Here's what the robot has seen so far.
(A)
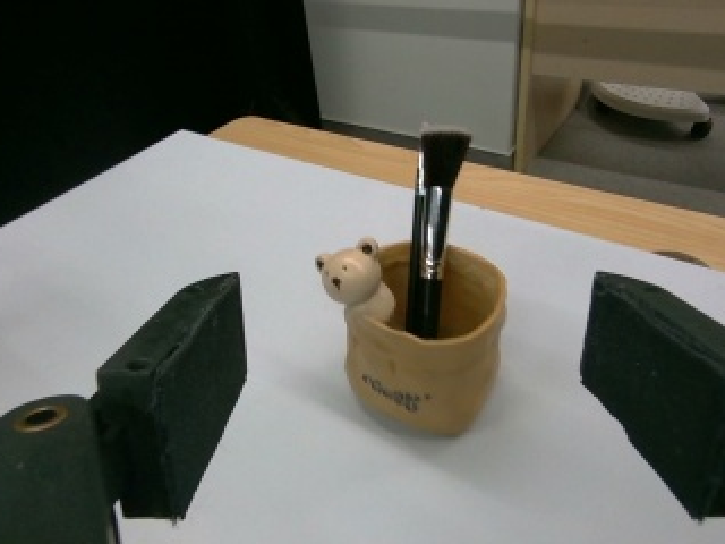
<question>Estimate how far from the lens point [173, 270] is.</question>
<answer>The distance between the lens and point [173, 270] is 39.7 centimetres.</answer>
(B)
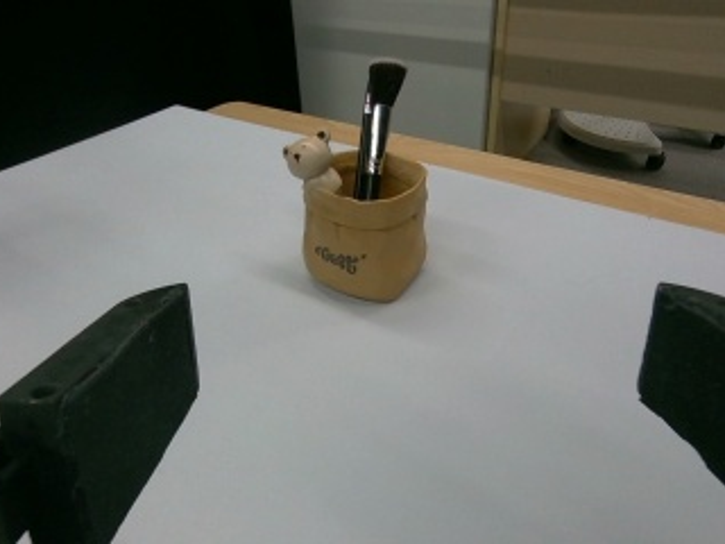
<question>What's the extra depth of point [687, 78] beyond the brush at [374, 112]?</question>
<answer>How much farther point [687, 78] is than the brush at [374, 112] from the camera: 88.5 centimetres.</answer>
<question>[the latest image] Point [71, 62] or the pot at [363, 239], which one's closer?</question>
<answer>Between the pot at [363, 239] and point [71, 62], the one more in the foreground is the pot at [363, 239].</answer>
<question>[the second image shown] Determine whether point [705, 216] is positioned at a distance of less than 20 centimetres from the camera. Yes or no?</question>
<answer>no</answer>
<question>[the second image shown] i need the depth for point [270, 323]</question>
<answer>Measured from the camera, point [270, 323] is 31.8 centimetres away.</answer>
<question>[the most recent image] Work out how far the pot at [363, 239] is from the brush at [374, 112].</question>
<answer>The distance from the pot at [363, 239] to the brush at [374, 112] is 8.9 centimetres.</answer>
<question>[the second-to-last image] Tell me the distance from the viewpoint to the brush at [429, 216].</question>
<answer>From the look of it, the brush at [429, 216] is 24.6 centimetres from the camera.</answer>
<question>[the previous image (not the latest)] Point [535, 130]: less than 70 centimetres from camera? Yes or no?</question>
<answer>no</answer>
